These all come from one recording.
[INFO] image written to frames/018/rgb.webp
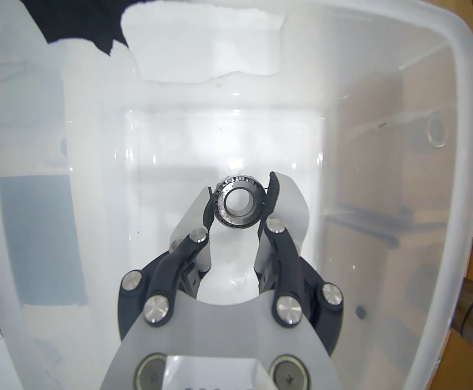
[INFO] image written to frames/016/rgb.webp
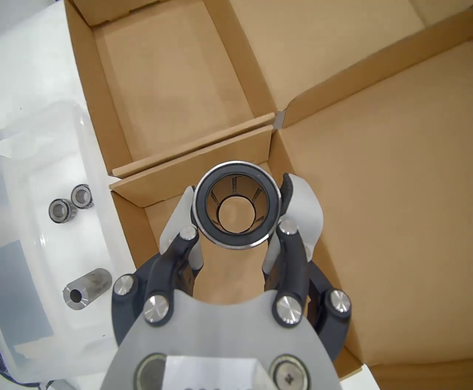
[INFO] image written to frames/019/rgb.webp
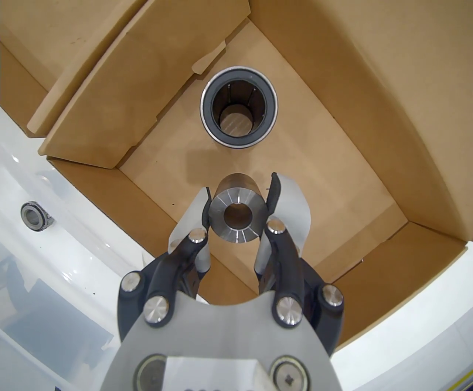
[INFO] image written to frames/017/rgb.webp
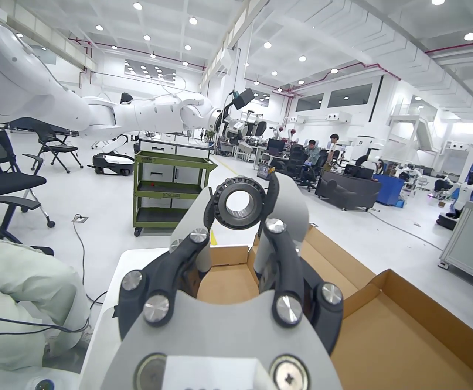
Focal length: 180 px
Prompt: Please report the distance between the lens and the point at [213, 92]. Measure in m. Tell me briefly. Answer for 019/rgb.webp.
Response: It's 0.110 m away.

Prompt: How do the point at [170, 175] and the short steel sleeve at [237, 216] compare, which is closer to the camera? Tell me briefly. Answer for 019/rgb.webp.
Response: The short steel sleeve at [237, 216] is nearer the lens.

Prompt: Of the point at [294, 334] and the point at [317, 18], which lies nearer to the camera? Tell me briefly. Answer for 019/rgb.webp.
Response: The point at [294, 334] sits closer.

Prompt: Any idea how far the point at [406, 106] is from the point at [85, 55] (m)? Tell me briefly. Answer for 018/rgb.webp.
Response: Approximately 0.161 m.

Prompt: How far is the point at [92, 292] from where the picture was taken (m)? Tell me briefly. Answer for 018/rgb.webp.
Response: Looks like 0.154 m.

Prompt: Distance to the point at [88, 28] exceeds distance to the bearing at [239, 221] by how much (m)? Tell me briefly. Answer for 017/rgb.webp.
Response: Looks like 4.341 m.

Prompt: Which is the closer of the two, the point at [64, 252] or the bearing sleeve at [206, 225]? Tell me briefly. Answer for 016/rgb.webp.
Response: The bearing sleeve at [206, 225] is nearer.

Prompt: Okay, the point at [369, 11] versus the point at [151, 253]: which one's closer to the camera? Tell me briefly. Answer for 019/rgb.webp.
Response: The point at [369, 11] is nearer the lens.

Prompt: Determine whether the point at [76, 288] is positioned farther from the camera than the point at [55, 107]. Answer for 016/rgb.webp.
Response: nope

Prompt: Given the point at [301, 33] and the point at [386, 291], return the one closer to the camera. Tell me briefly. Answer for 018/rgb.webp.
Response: The point at [301, 33] is the nearer one.

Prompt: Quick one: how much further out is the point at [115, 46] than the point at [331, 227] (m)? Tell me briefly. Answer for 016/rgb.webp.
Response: Something like 0.094 m.

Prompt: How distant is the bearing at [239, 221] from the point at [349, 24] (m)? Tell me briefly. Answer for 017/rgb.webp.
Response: Close to 3.961 m.

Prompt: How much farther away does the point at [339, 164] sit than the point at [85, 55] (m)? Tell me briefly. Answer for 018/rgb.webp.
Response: Something like 0.065 m.

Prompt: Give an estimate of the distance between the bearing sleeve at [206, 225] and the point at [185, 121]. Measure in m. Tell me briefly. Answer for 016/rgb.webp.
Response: Roughly 0.220 m in a straight line.

